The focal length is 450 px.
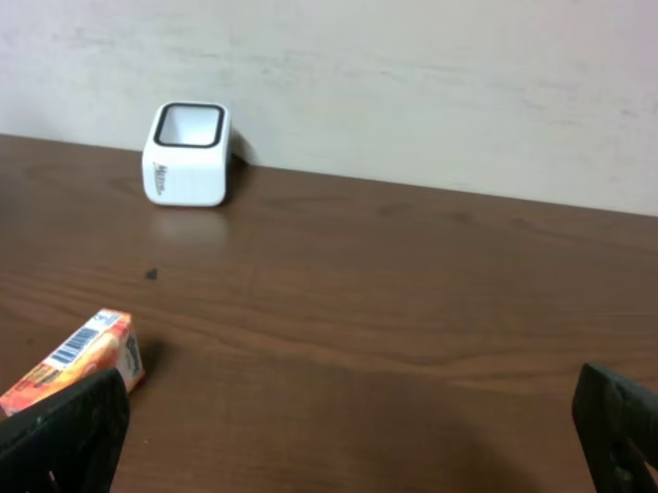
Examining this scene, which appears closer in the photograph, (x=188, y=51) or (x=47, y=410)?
(x=47, y=410)

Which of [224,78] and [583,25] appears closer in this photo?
[583,25]

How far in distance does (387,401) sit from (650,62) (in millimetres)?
469

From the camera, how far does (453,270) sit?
16.77 inches

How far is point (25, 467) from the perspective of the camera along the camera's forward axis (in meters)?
0.07

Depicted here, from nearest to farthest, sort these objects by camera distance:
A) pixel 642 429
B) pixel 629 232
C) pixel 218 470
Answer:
pixel 642 429, pixel 218 470, pixel 629 232

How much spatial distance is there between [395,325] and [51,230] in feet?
1.14

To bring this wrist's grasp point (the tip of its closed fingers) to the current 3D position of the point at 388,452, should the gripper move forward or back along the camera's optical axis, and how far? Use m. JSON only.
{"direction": "forward", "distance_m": 0.168}

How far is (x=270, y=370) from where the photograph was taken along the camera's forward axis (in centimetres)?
31.0

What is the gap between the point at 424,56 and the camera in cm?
50.3

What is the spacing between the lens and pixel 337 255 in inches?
17.23

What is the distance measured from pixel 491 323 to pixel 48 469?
34.6 centimetres

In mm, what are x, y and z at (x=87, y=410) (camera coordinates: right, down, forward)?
(-43, 29, 80)

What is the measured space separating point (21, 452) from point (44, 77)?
0.67 metres

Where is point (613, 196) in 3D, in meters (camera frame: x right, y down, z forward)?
(0.360, -0.063, 0.547)

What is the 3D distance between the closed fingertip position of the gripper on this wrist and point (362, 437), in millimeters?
195

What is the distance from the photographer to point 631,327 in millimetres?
370

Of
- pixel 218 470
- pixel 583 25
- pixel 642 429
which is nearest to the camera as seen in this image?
pixel 642 429

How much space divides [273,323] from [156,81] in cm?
39.0

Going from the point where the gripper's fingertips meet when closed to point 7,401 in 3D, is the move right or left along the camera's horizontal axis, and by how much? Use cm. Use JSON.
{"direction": "left", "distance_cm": 15.9}

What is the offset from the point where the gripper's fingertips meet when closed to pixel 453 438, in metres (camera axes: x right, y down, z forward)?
(0.074, 0.085, 0.178)

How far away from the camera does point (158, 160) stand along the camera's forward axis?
1.526 feet

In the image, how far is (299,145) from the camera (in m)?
0.58

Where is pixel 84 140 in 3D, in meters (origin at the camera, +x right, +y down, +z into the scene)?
(-0.342, -0.149, 0.630)

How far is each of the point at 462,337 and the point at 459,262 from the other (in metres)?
0.11

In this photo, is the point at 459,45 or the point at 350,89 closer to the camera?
the point at 459,45

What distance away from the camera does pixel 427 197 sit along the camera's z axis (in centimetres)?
55.9
